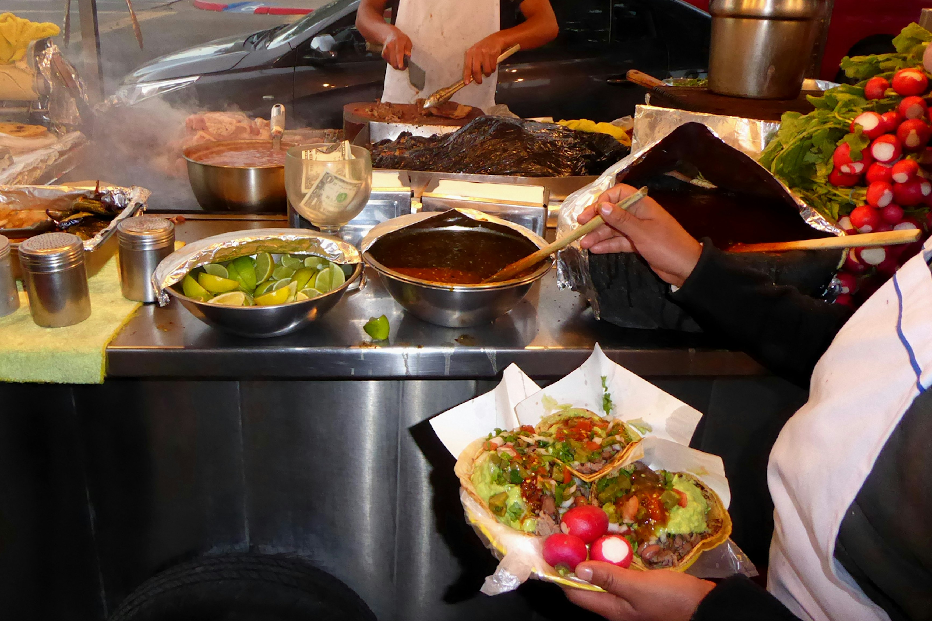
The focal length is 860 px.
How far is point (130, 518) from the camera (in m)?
1.02
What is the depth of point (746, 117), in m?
1.15
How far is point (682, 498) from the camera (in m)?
0.77
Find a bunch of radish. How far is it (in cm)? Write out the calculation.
Location: (895, 175)
Opposite edges: (852, 303), (916, 67)
Apparent span = sqrt((916 - 852)^2 + (303 - 67)^2) = 245 px
Actual span: about 27.2 cm
Distance from the camera = focal length * actual span / apparent span = 860 * 27.2 / 245 = 95.5 cm
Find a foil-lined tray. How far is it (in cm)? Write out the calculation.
Location: (647, 147)
Opposite edges: (556, 231), (777, 126)
Apparent span = sqrt((777 - 556)^2 + (231 - 126)^2) = 245 px
Actual span: about 30.6 cm
Distance from the camera = focal length * actual span / apparent span = 860 * 30.6 / 245 = 107.4 cm
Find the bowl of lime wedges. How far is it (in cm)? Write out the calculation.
Location: (263, 290)
Opposite edges: (172, 297), (360, 276)
Apparent span = sqrt((360 - 172)^2 + (297 - 276)^2) = 189 px
Actual span: about 19.5 cm
Distance from the camera = focal length * actual span / apparent span = 860 * 19.5 / 189 = 88.7 cm
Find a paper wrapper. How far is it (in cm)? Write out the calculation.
Location: (632, 408)
Opposite edges: (442, 442), (722, 470)
Apparent span = sqrt((722 - 442)^2 + (470 - 442)^2) = 281 px
Actual span: about 26.8 cm
Distance from the camera = focal length * actual span / apparent span = 860 * 26.8 / 281 = 82.0 cm
